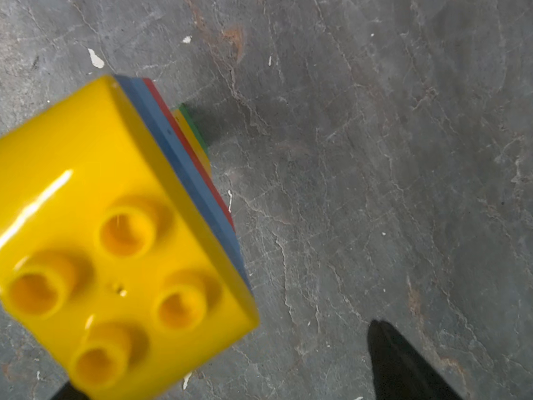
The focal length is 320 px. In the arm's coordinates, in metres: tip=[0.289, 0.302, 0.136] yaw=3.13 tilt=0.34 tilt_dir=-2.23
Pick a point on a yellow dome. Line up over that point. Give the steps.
Yellow dome: at (87, 228)
Spot straight below the gripper: (220, 199)
Offset right in the image ≈ -0.037 m
Offset up in the image ≈ 0.047 m (measured parallel to the ground, though from here the point appears below the landing spot)
Image right, in the arm's axes = (cos(yaw), sin(yaw)) = (cos(3.13), sin(3.13)) = (-1.000, 0.012)
Image up, in the arm's axes = (-sin(yaw), cos(yaw)) = (-0.012, -1.000)
Move = offset right * image right + offset up * image up = -0.037 * (-1.000, 0.012) + 0.047 * (-0.012, -1.000) = (0.036, -0.047) m
Target = tip + move = (0.289, 0.302) + (0.036, -0.047) = (0.325, 0.255) m
Distance to move = sqrt(0.036^2 + (-0.047)^2) = 0.059 m
Lined up already (within 0.02 m)? 0.059 >= 0.02, so no
